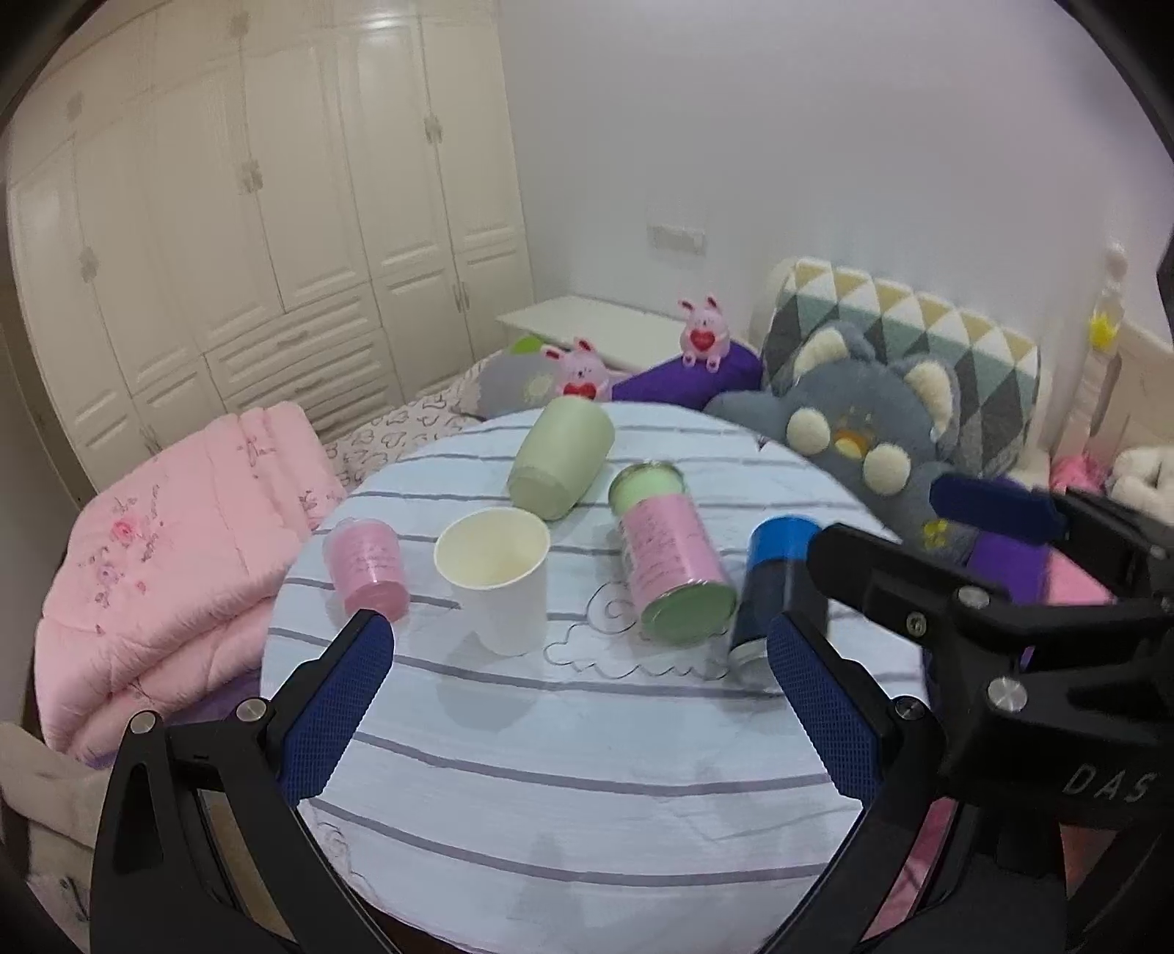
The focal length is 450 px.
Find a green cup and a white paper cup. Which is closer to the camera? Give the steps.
Green cup: pixel (569, 442), depth ≈ 40.0 cm
White paper cup: pixel (491, 555), depth ≈ 30.1 cm
Compare the depths: 30.1 < 40.0
Closer: white paper cup
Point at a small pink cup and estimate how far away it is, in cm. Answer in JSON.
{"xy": [360, 551], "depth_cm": 31.9}
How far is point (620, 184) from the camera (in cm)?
137.5
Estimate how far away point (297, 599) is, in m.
0.349
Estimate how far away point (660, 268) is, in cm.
145.2
